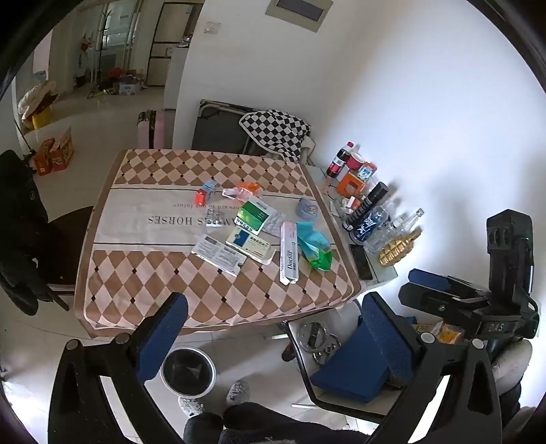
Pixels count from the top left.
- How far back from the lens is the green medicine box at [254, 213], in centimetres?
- Roughly 48.8 centimetres
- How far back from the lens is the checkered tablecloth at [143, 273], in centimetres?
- Roughly 35.8 centimetres
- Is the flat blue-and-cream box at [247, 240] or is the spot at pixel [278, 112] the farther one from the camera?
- The spot at pixel [278, 112]
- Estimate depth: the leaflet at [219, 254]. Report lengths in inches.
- Roughly 17.2 inches
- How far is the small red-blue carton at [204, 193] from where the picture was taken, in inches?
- Roughly 19.4 inches
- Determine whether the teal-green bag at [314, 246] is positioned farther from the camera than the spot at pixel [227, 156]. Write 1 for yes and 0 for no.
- 0
